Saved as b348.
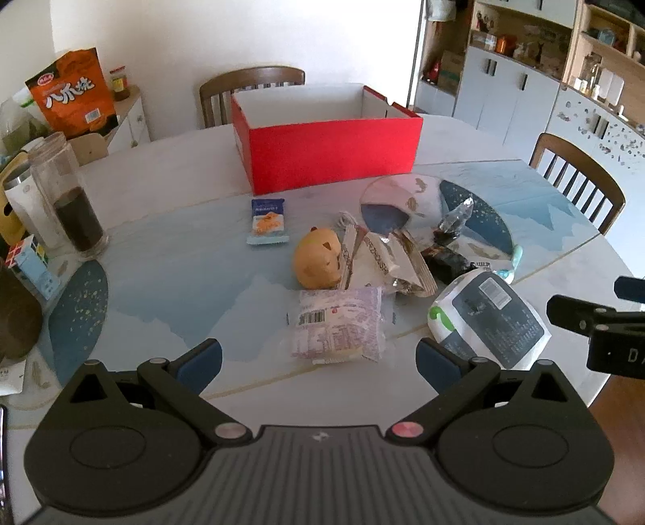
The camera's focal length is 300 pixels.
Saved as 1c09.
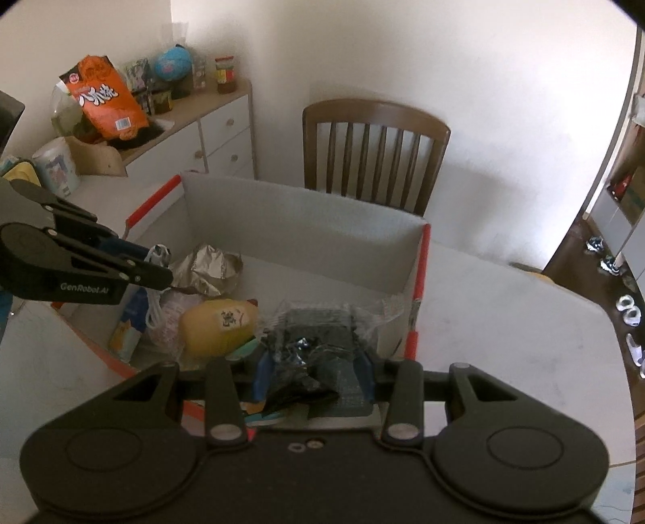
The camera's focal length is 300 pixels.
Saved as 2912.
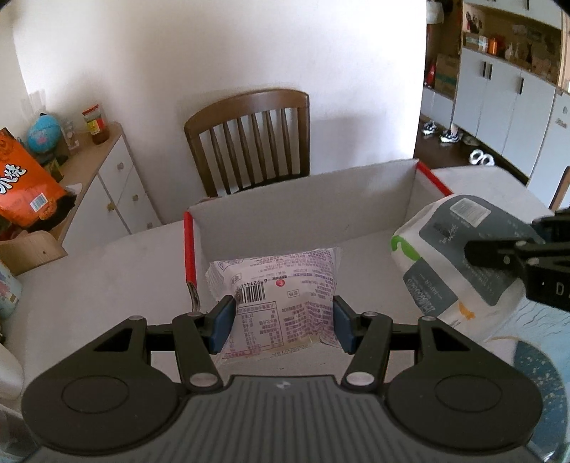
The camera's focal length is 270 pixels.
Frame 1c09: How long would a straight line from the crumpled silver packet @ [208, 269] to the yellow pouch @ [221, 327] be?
94 mm
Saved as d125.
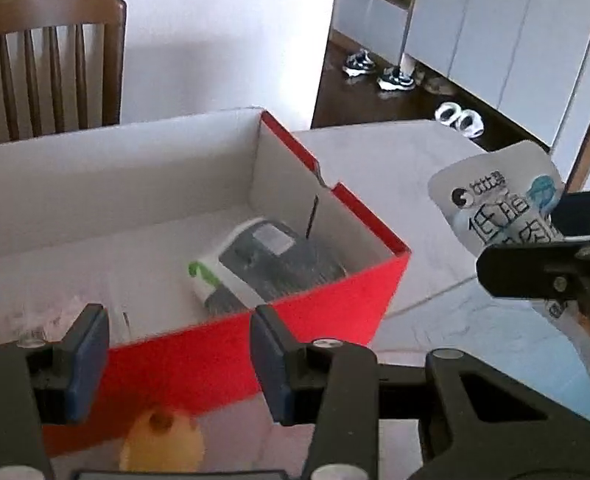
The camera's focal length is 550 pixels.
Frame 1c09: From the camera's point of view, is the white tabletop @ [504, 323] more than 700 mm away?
no
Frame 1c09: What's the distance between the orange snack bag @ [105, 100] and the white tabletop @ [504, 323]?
810 mm
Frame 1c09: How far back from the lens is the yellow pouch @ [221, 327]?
229 mm
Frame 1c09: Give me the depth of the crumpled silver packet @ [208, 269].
302 mm
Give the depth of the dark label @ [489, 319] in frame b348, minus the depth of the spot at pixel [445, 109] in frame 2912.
-1790 mm
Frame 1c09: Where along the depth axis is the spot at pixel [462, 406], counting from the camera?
65 mm
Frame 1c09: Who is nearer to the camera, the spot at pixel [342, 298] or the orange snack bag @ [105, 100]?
the spot at pixel [342, 298]
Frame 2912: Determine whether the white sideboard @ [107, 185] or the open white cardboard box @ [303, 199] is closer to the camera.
the open white cardboard box
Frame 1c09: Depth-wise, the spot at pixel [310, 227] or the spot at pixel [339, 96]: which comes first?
the spot at pixel [310, 227]
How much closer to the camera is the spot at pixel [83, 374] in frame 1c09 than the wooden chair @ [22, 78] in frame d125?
748 mm
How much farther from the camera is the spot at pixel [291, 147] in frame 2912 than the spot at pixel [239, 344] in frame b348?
729 mm
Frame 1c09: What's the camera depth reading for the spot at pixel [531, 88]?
594 mm
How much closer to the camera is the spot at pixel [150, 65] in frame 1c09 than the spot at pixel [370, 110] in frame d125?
1823 mm
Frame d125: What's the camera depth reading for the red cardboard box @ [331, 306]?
351 mm
